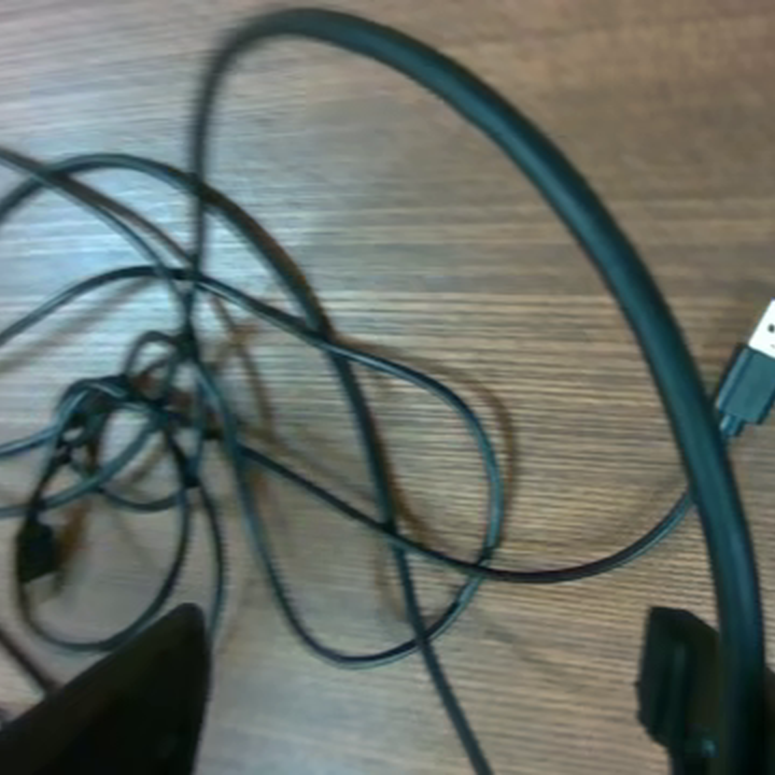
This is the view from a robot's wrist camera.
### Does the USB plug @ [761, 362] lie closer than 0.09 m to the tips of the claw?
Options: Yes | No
No

